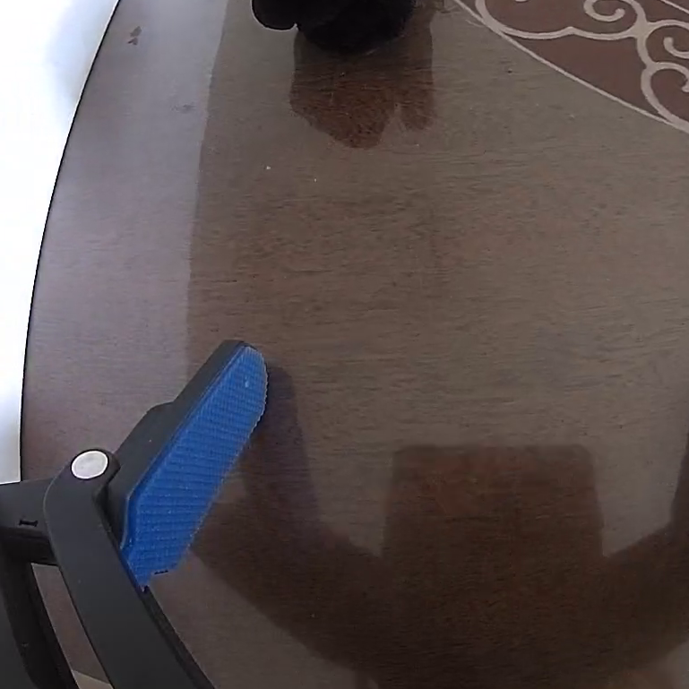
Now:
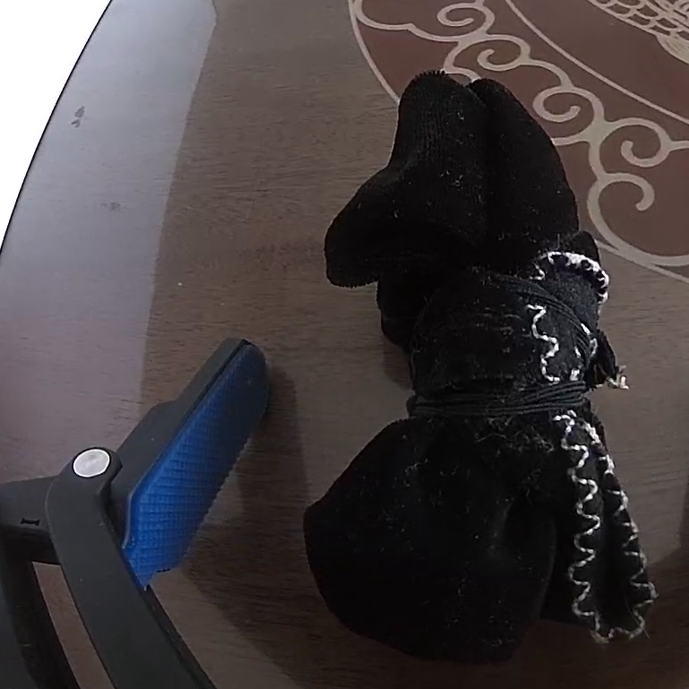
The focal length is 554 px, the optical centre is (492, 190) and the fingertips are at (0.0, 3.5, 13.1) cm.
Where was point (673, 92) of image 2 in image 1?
out of view
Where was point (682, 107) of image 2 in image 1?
out of view
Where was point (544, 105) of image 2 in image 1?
[593, 8]
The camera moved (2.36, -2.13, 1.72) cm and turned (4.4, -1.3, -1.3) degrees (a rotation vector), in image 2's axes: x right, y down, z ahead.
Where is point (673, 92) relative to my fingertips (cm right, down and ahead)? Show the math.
Match in image 1: out of view, so can't triangulate
Estimated depth ≈ 16.7 cm
Right of the camera ≈ 5.7 cm
Down from the camera ≈ -3.1 cm
From the fingertips = (right, down, depth) - fingertips = (5.7, -3.1, 16.7) - (0.0, 3.5, 13.1) = (5.7, -6.6, 3.6) cm
Is that point where the fingertips would close? no
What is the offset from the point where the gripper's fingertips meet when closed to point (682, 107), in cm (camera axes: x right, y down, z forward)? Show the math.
Match in image 1: out of view, so can't triangulate
Estimated depth ≈ 16.3 cm
Right of the camera ≈ 5.9 cm
Down from the camera ≈ -2.6 cm
From the fingertips = (right, down, depth) - fingertips = (5.9, -2.6, 16.3) - (0.0, 3.5, 13.1) = (5.9, -6.1, 3.2) cm
Is that point where the fingertips would close? no
